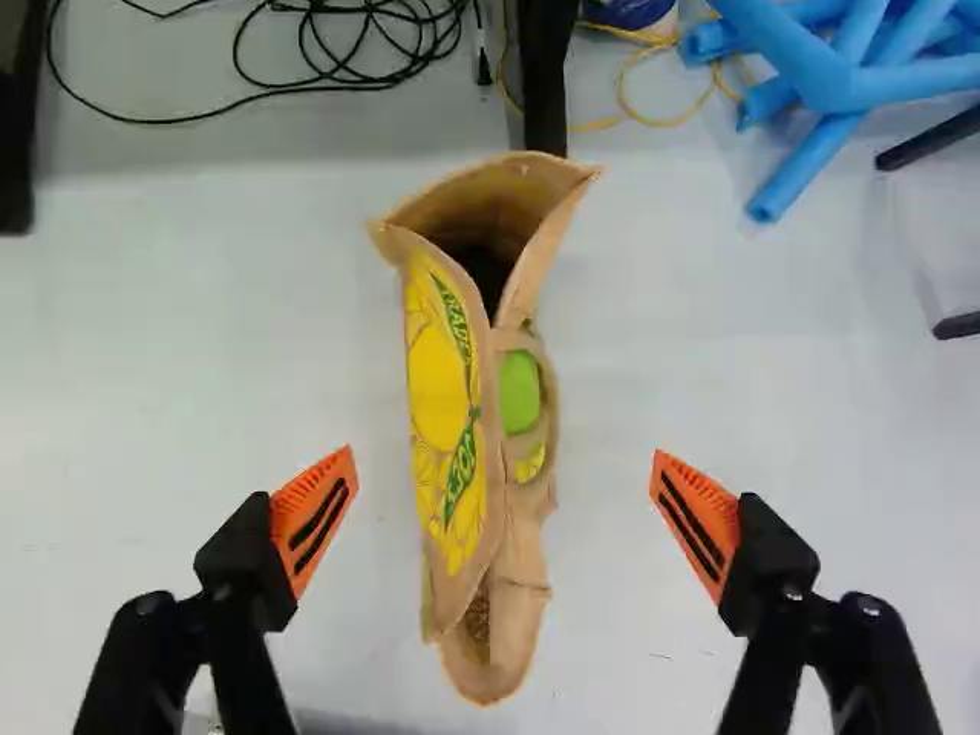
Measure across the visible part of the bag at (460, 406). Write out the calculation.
Actual size ≈ 40.5 cm
Opposite edges: (434, 640), (488, 163)
Size in pixels = √((488 - 434)² + (640 - 163)²) = 480 px
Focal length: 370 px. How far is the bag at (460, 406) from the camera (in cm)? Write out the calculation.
Distance = focal length × actual size / size in pixels = 370 × 40.5 / 480 = 31.2 cm
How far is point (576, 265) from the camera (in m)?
0.635
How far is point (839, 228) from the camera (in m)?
0.681
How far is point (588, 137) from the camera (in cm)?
64.7
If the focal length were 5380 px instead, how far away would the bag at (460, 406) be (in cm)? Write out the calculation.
Distance = focal length × actual size / size in pixels = 5380 × 40.5 / 480 = 453.9 cm
